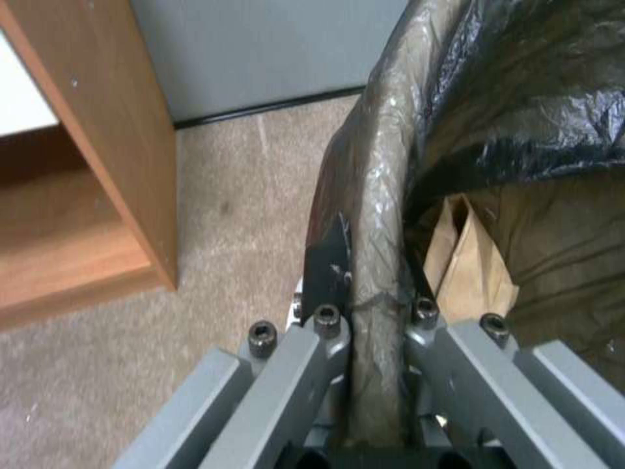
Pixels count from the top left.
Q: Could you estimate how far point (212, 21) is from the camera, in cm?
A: 59.9 centimeters
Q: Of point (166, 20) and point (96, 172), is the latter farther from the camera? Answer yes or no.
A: no
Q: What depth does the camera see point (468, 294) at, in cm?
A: 26.5 centimeters
